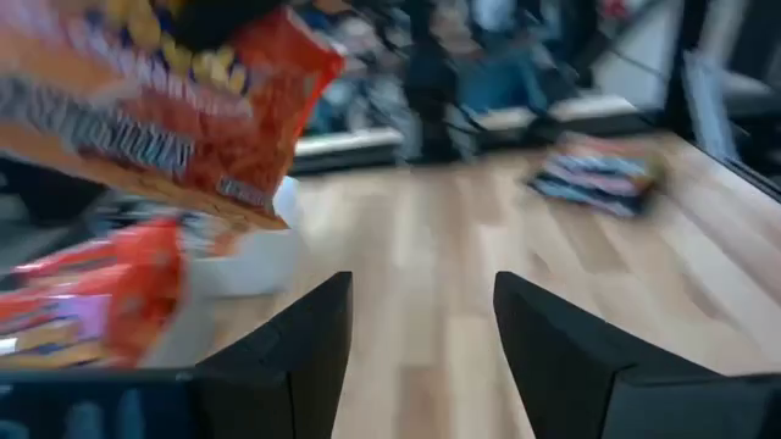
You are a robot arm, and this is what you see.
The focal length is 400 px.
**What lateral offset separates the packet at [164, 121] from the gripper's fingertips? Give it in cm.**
9.4 to the left

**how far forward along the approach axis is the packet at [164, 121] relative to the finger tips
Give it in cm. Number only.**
5.1

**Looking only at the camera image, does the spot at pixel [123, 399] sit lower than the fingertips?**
yes

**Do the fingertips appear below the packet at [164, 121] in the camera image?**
yes

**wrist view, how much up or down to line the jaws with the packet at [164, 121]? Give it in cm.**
4.1 up

